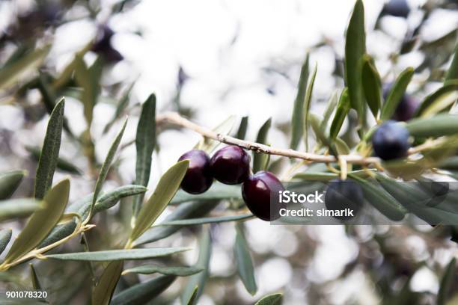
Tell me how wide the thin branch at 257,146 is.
0.003 m
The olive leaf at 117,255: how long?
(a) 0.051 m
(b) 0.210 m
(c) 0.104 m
a
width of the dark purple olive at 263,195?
0.016 m
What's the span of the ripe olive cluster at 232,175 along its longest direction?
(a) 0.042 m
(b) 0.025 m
a
